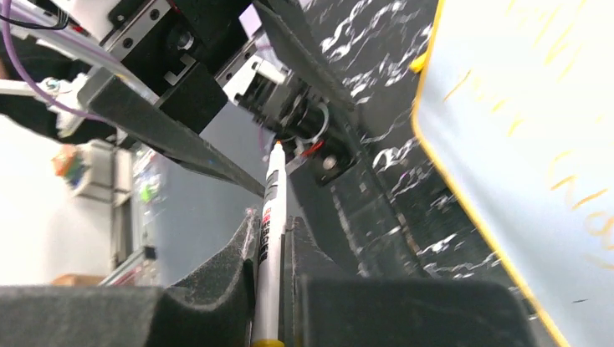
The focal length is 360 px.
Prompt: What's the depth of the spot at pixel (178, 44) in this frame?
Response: 0.19m

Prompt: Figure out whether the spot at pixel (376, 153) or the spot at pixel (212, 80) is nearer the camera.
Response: the spot at pixel (212, 80)

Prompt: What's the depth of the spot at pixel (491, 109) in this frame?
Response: 0.30m

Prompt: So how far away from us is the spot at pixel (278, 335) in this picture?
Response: 0.09m

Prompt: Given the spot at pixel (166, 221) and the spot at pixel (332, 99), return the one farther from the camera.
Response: the spot at pixel (166, 221)

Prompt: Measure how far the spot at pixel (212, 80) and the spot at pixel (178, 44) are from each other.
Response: 0.03m

